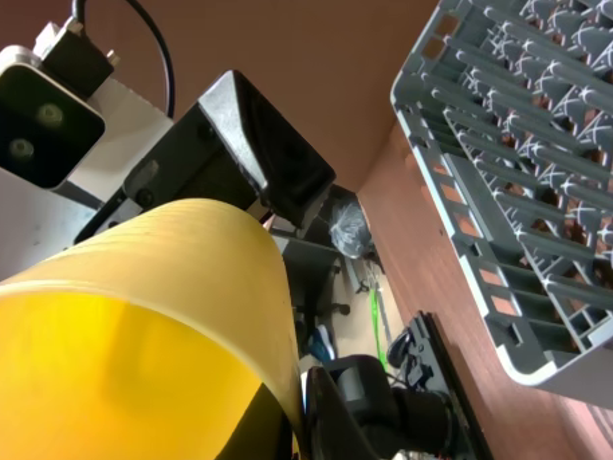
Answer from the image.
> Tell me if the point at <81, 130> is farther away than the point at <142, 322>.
Yep
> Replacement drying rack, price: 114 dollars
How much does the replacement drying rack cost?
114 dollars
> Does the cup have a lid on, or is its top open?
Open, no lid
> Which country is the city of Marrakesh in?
Marrakesh is in Morocco.
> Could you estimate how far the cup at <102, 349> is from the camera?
12.9cm
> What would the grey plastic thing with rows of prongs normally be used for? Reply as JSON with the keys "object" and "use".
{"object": "dish rack", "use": "holding dishes while they drain and dry"}
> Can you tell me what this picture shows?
A yellow cup is close to the camera beside a grey plastic rack on a brown surface, with black robotic equipment and cables behind.
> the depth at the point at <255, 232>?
13.6cm
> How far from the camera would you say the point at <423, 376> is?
53.8cm
